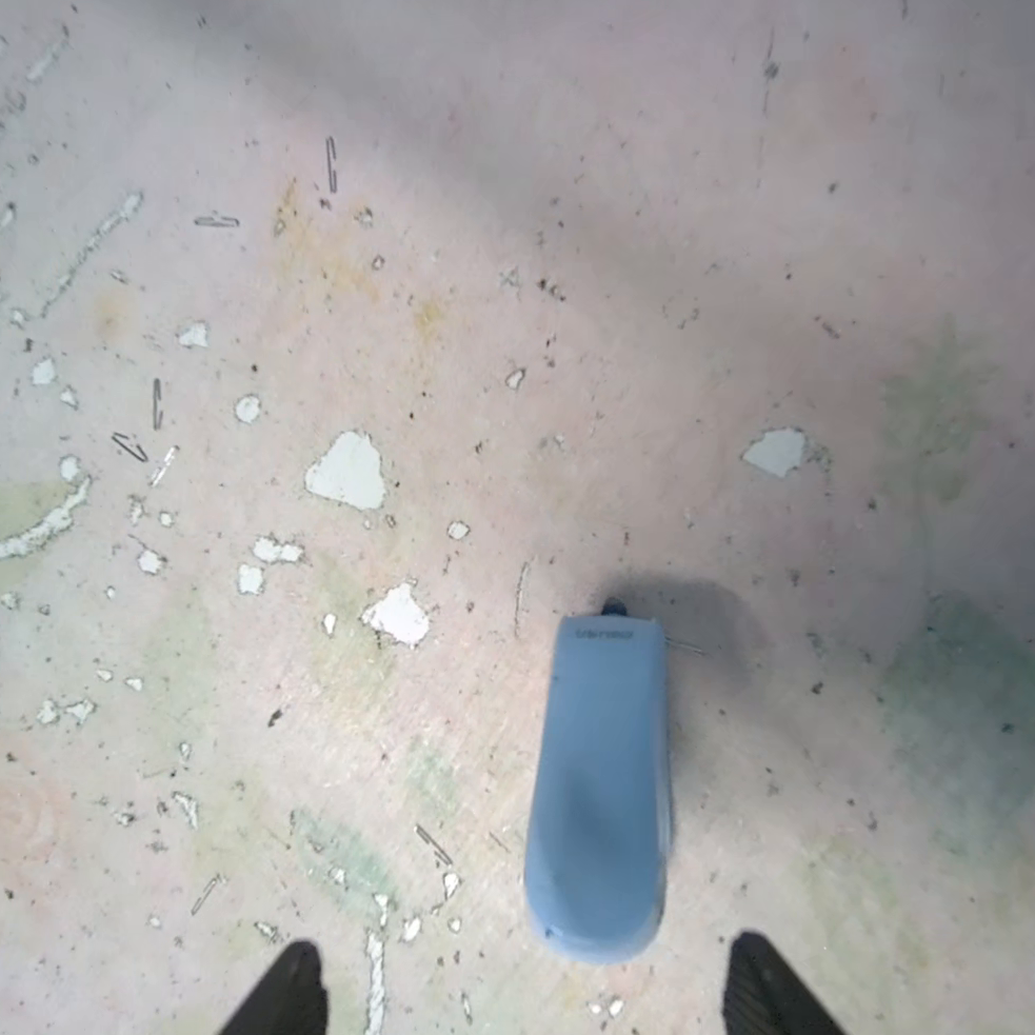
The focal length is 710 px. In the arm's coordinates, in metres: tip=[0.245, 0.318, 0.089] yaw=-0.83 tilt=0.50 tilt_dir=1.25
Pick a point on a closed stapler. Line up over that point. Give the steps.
Closed stapler: pixel (605, 795)
Going straight down, the gripper lands at: (550, 878)
Gap right in the image ~ 0.009 m
Gap up in the image ~ 0.012 m
Image right, in the arm's axes = (cos(yaw), sin(yaw)) = (cos(-0.83), sin(-0.83)) = (0.675, -0.738)
Image up, in the arm's axes = (-sin(yaw), cos(yaw)) = (0.738, 0.675)
Move = gap right * image right + gap up * image up = 0.009 * (0.675, -0.738) + 0.012 * (0.738, 0.675) = (0.015, 0.001) m
New position = tip + move = (0.245, 0.318) + (0.015, 0.001) = (0.260, 0.319) m
Length of the move = sqrt(0.015**2 + 0.001**2) = 0.015 m
Already lined up (within 0.02 m)? 0.015 < 0.02, so yes
